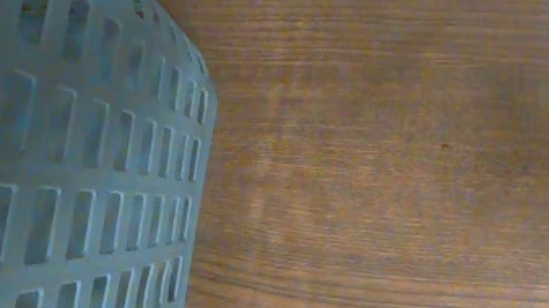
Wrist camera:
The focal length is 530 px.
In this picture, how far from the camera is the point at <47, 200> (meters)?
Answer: around 0.198 m
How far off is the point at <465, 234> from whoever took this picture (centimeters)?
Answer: around 32.9 cm
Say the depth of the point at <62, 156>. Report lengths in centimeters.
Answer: around 20.4 cm
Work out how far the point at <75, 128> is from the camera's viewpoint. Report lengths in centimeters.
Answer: around 21.0 cm
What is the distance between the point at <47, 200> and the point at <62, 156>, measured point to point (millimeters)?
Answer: around 17 mm
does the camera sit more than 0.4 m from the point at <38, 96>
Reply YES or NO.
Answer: NO
